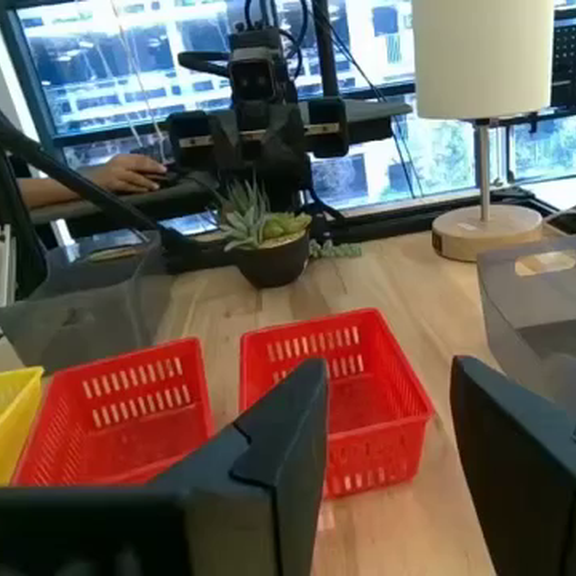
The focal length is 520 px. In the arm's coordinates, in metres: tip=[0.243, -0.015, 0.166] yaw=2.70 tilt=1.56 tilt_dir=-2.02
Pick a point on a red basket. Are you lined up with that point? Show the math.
Red basket: pixel (380, 407)
Where the gripper would land, going straight down: below the image
Gap right in the image: about -0.004 m
Gap up in the image: about 0.242 m
Image right, in the arm's axes = (cos(yaw), sin(yaw)) = (cos(2.70), sin(2.70)) = (-0.904, 0.427)
Image up, in the arm's axes = (-sin(yaw), cos(yaw)) = (-0.427, -0.904)
Move = gap right * image right + gap up * image up = -0.004 * (-0.904, 0.427) + 0.242 * (-0.427, -0.904) = (-0.100, -0.220) m
Target = tip + move = (0.243, -0.015) + (-0.100, -0.220) = (0.143, -0.235) m
Length of the move = sqrt((-0.100)^2 + (-0.220)^2) = 0.242 m
Lined up (within 0.02 m)? 0.242 >= 0.02, so no
